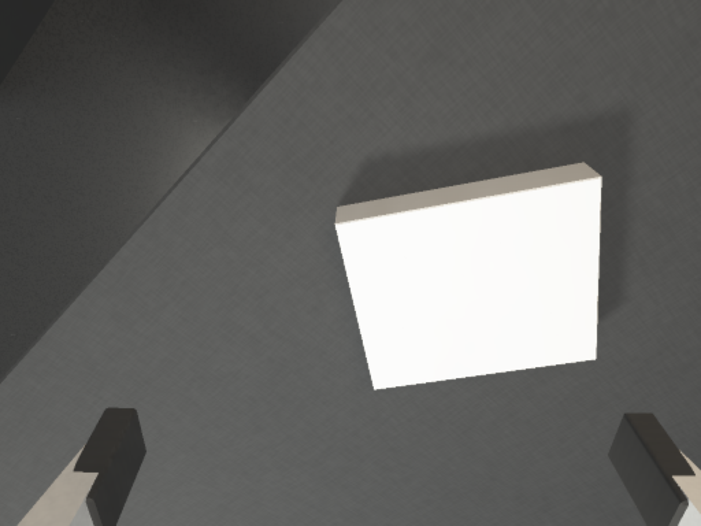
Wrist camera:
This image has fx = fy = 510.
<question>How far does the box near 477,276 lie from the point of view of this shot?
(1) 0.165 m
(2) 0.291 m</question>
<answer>(2) 0.291 m</answer>
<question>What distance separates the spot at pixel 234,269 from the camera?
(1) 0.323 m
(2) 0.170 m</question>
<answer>(1) 0.323 m</answer>
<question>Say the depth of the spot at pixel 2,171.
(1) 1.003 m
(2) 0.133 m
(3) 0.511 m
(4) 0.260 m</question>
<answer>(1) 1.003 m</answer>
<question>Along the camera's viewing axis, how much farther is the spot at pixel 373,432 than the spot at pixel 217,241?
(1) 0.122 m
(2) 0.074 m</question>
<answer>(2) 0.074 m</answer>
